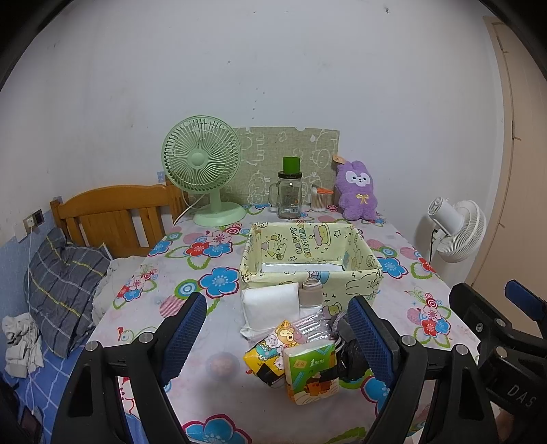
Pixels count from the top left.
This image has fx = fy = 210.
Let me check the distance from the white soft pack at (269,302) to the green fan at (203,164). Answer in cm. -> 39.5 centimetres
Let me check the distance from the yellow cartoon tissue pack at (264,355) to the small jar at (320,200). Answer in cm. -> 56.9 centimetres
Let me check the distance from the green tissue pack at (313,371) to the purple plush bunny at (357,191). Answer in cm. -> 57.4 centimetres
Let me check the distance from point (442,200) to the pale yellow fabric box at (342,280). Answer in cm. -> 68.9 centimetres
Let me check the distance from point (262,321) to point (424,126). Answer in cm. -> 92.6 centimetres
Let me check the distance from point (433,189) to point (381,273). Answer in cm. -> 79.9 centimetres
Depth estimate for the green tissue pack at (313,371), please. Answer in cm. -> 18.9 centimetres
